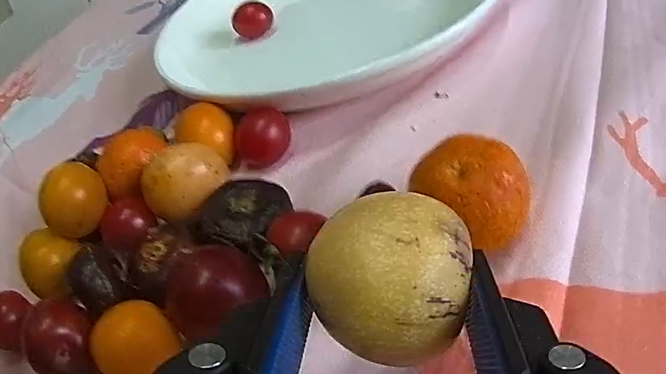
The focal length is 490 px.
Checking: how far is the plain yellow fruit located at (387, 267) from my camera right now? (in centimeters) 9.9cm
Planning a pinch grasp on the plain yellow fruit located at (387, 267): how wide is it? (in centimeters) 3.6cm
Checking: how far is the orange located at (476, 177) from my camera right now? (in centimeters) 17.1cm
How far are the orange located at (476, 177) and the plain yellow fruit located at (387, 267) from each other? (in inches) 3.1in
